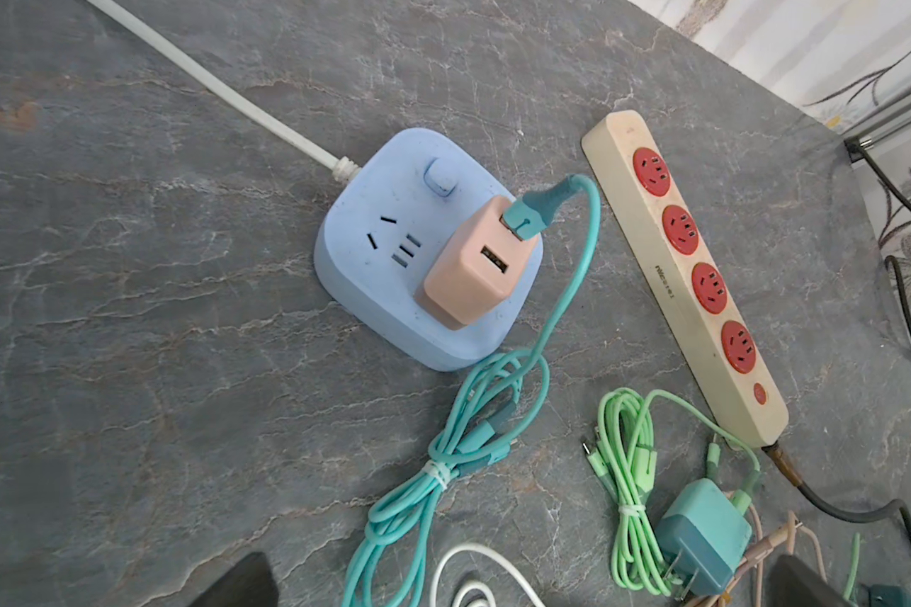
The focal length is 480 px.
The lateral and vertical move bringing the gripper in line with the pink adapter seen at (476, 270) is 2 centimetres to the left and 2 centimetres up.
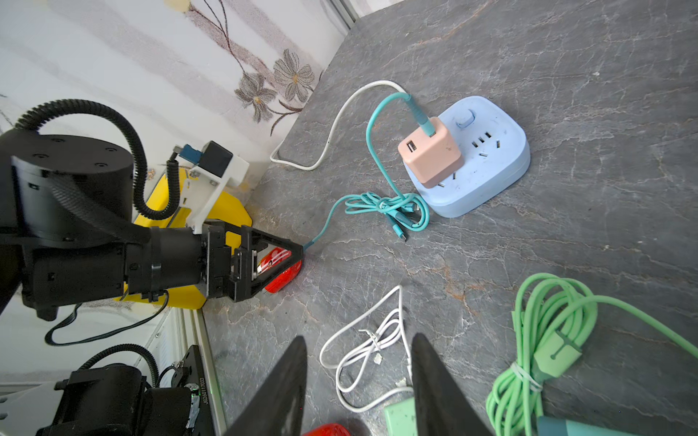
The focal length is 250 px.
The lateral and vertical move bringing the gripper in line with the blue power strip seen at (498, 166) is 12 centimetres to the right and 3 centimetres up.
